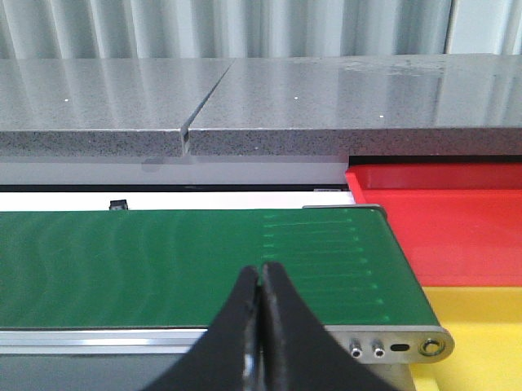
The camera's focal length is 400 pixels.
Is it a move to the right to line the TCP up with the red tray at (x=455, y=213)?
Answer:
yes
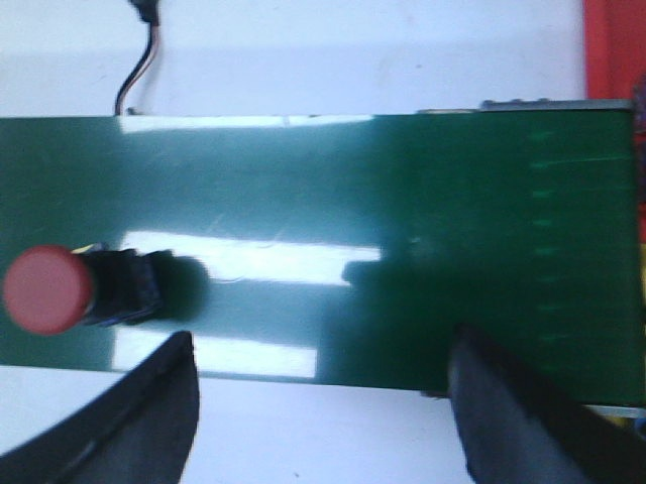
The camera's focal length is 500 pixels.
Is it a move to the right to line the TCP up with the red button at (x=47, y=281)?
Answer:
no
